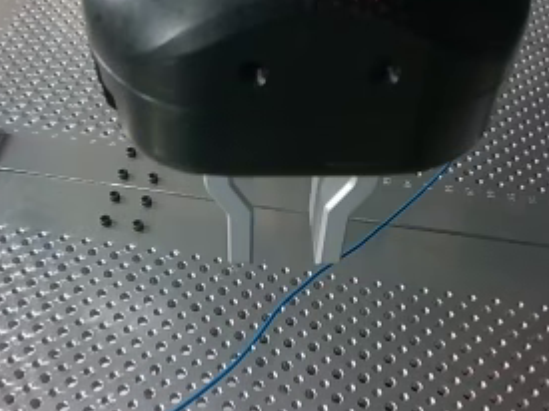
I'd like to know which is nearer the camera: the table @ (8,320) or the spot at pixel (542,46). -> table @ (8,320)
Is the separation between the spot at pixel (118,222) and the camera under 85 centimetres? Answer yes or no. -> yes
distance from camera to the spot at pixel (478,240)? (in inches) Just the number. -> 22.5
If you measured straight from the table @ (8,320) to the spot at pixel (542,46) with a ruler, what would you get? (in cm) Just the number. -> 68.4
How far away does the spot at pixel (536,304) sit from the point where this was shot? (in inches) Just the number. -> 20.9
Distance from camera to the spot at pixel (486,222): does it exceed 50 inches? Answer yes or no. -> no
